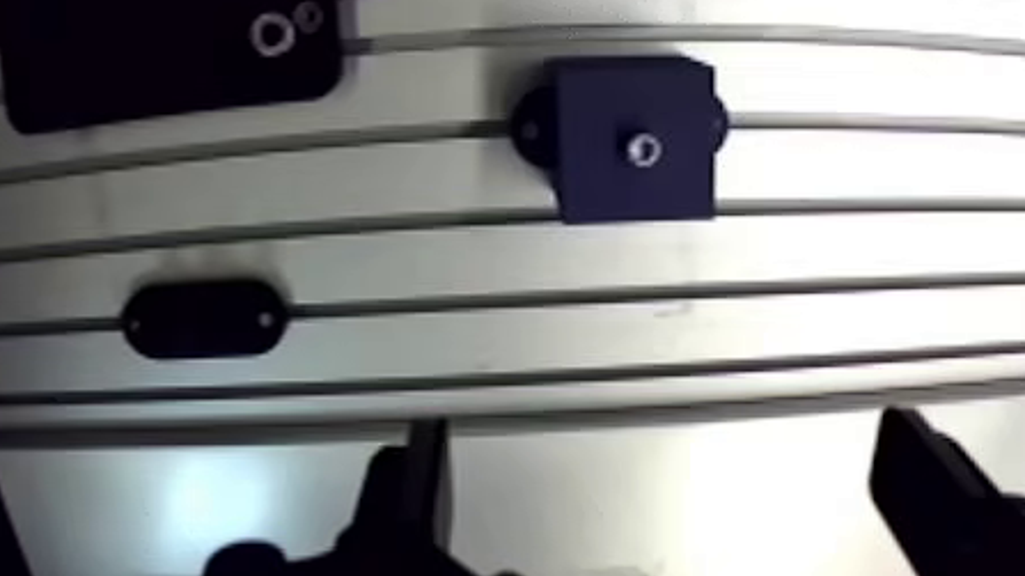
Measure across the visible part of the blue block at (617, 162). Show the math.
True size ≈ 7.9 cm
Opposite edges: (617, 56), (617, 221)
Apparent size = 221 - 56 = 165 px
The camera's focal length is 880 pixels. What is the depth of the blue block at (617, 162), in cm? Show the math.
Distance from the camera = focal length * true size / apparent size = 880 * 7.9 / 165 = 42.1 cm
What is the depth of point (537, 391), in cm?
53.2
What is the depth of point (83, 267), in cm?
49.2
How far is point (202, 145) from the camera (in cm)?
47.3
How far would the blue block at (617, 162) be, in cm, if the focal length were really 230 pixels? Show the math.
Distance from the camera = focal length * true size / apparent size = 230 * 7.9 / 165 = 11.0 cm
